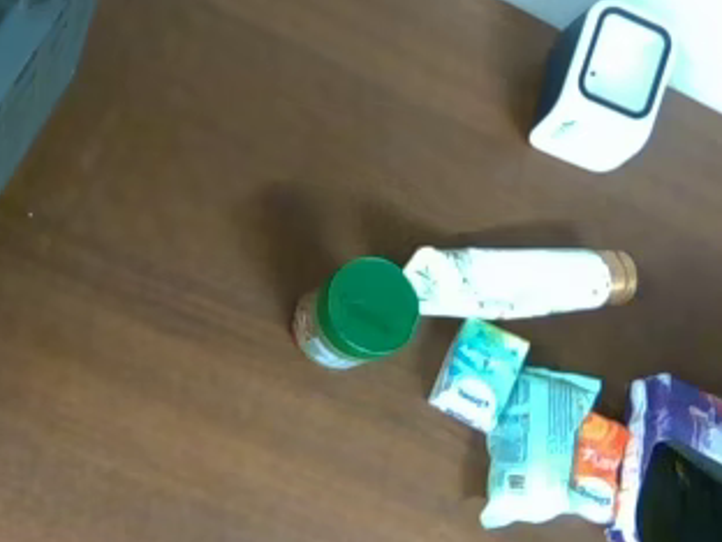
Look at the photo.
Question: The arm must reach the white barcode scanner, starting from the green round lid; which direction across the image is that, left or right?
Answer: Right.

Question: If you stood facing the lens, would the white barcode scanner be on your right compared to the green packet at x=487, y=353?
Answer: No.

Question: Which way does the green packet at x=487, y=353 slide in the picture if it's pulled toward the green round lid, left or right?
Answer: Left.

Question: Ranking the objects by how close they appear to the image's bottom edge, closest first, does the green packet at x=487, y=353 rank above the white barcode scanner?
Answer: Yes.

